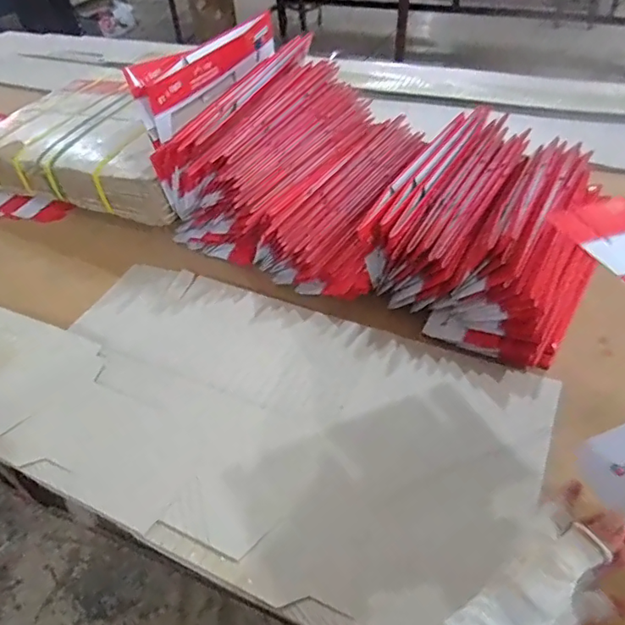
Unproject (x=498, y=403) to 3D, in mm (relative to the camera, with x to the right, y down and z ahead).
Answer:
(224, 110, 623)

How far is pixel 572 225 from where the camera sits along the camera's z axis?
0.447 metres

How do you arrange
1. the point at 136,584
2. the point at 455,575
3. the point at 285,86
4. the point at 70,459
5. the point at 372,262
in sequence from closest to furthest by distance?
the point at 455,575 → the point at 70,459 → the point at 372,262 → the point at 285,86 → the point at 136,584

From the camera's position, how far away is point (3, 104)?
4.416 feet

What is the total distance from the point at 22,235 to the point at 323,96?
0.603 metres

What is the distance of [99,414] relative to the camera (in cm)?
65.5

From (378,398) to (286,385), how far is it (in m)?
0.119

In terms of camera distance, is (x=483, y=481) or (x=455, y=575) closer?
(x=455, y=575)

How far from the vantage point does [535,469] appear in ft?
1.829

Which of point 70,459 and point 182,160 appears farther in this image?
point 182,160

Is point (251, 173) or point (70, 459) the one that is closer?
point (70, 459)

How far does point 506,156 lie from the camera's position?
81.7 centimetres

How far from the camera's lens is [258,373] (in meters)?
0.687

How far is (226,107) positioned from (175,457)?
0.536 metres

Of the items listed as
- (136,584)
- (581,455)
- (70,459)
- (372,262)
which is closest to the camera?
(581,455)

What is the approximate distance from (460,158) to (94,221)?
2.152ft

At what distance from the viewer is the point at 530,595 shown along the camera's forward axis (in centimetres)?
35.1

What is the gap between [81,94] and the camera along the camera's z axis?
3.626ft

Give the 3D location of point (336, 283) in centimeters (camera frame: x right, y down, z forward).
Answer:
(3.5, -4.3, 75.4)

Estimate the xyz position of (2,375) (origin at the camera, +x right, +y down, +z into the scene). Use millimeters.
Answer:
(-418, 85, 696)

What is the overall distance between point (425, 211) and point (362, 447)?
0.339 metres

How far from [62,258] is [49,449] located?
16.15 inches

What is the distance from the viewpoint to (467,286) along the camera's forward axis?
2.198 feet
